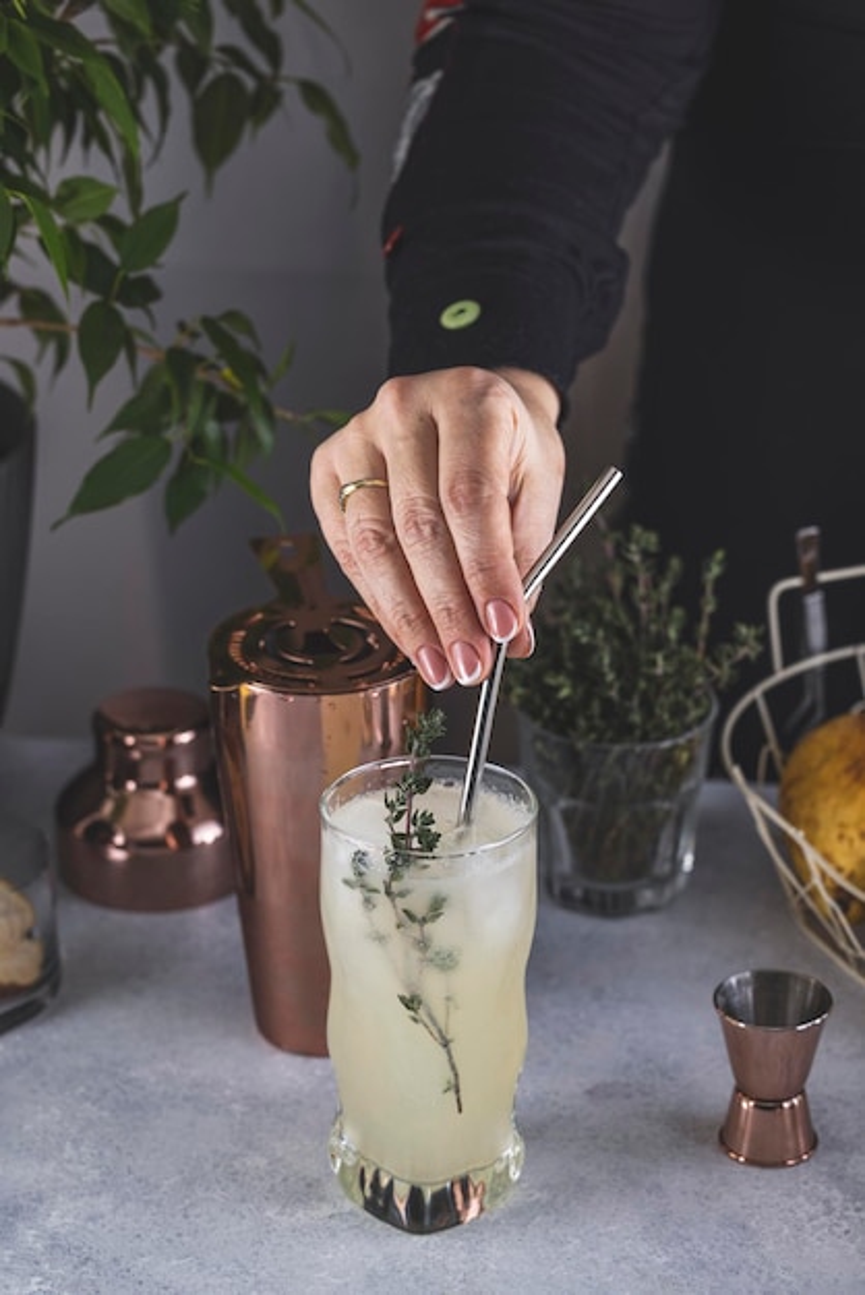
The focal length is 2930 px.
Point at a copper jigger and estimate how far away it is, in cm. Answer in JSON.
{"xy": [770, 1064], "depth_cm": 103.8}
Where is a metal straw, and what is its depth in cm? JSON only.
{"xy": [499, 658], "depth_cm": 101.1}
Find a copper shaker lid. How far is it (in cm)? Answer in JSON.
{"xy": [303, 634], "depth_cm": 110.9}
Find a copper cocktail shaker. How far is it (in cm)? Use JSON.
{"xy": [284, 764], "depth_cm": 107.8}
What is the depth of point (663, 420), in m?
1.472
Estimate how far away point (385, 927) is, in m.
0.981
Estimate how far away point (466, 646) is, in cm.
101.4
